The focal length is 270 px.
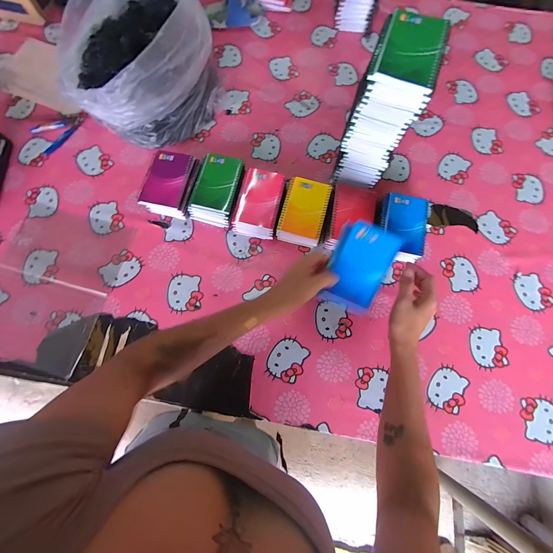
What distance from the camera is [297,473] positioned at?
1.329m

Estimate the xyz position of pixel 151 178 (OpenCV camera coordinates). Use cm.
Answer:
(-27.2, -21.3, 59.4)

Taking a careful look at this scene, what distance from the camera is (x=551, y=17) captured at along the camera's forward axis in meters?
0.839

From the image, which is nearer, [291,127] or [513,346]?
[513,346]

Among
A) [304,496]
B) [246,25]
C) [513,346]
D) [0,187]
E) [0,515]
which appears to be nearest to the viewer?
[0,515]

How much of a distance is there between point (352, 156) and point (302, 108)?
0.890ft

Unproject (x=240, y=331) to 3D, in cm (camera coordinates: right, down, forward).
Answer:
(-5.5, 8.3, 41.2)

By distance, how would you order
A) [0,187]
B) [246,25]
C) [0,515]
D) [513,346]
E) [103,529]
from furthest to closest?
[246,25]
[0,187]
[513,346]
[103,529]
[0,515]

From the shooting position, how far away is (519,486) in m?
1.415

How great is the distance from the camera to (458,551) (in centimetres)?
107.3

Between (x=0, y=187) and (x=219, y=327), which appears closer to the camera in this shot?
(x=219, y=327)

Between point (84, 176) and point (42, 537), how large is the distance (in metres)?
0.717

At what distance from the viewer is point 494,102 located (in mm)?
737

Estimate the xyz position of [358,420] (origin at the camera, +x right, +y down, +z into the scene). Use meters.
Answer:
(0.159, 0.278, 0.527)

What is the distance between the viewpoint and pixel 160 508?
207 millimetres

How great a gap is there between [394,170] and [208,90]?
19.68 inches

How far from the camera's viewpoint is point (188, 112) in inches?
25.91

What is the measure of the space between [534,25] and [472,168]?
0.571 m

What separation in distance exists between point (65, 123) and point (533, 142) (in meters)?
1.204

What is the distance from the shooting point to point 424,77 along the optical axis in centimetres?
37.5

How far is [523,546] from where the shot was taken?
819 millimetres

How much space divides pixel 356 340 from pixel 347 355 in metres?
0.036

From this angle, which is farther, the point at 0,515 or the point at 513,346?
the point at 513,346
